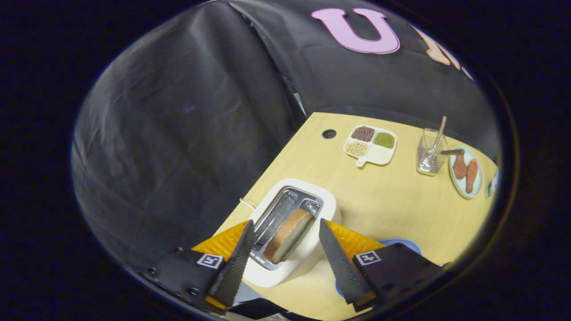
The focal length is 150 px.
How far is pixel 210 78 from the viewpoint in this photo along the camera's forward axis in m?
0.40

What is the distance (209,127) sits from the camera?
0.48 metres

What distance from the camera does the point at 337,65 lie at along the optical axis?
0.41m

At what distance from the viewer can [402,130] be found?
0.41m

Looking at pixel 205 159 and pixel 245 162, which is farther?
pixel 245 162

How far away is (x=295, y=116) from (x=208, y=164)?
0.52 meters

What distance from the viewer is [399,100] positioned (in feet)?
1.30

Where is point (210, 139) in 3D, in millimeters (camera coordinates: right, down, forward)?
(-304, -117, 498)

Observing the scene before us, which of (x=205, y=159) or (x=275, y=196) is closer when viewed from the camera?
(x=275, y=196)

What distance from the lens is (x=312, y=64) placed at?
0.46m

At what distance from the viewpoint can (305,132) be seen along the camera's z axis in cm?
61.1

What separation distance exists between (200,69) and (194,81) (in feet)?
0.21

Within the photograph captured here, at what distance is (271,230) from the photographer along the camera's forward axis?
0.677 ft

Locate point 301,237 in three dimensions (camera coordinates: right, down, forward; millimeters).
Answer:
(16, 108, 172)

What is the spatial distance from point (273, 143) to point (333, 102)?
37.0cm

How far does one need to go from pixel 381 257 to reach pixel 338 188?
33.1 centimetres

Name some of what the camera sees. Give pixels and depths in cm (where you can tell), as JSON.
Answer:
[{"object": "wooden table", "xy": [383, 200], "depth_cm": 30.0}, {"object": "wire holder", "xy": [430, 155]}, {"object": "blue plate", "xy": [404, 242]}, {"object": "white toaster", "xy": [319, 203], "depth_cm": 20.2}]

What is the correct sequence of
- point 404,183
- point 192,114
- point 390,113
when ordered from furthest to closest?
point 390,113 → point 192,114 → point 404,183
